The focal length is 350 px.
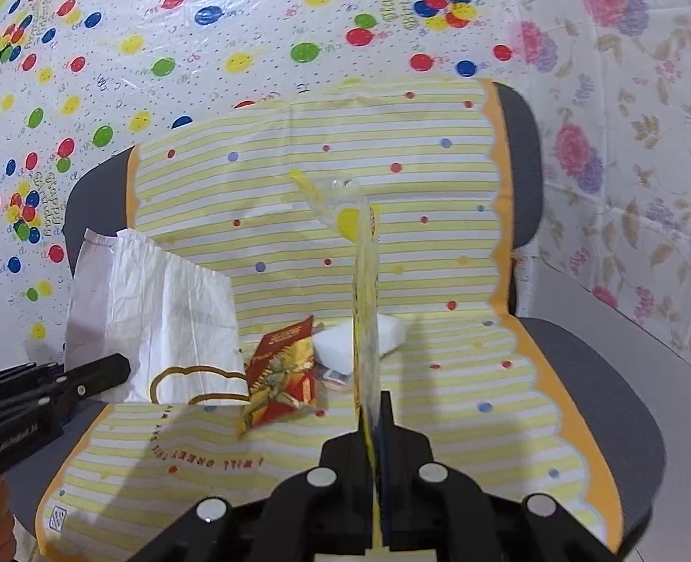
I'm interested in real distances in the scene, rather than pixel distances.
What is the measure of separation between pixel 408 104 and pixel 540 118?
1.278 ft

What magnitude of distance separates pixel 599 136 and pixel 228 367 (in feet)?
2.17

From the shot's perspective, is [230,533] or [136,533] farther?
[136,533]

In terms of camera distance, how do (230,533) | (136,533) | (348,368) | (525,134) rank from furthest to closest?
(525,134) → (348,368) → (136,533) → (230,533)

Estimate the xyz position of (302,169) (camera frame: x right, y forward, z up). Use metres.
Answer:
(-0.059, 0.449, 0.151)

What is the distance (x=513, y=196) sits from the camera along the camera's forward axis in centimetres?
42.6

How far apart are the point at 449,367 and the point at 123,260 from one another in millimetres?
336

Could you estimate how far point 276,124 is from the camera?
17.50 inches

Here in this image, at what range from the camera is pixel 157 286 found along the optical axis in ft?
0.71

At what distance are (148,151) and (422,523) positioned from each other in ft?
1.98

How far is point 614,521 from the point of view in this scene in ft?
0.48

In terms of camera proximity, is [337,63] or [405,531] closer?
[405,531]

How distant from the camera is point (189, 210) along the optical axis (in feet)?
1.51

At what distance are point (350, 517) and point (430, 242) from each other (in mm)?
424

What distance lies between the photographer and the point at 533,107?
0.62 metres

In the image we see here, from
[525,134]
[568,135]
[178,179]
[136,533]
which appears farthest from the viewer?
[568,135]

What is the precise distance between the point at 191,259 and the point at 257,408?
0.868 feet

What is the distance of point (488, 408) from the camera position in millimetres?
293

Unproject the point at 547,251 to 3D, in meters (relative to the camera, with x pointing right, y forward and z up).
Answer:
(0.460, 0.699, 0.079)

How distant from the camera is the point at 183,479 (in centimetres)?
24.4

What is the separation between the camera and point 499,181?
1.395 ft

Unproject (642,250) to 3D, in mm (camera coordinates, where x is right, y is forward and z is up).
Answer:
(478, 409, 70)

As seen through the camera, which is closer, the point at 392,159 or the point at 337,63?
the point at 392,159
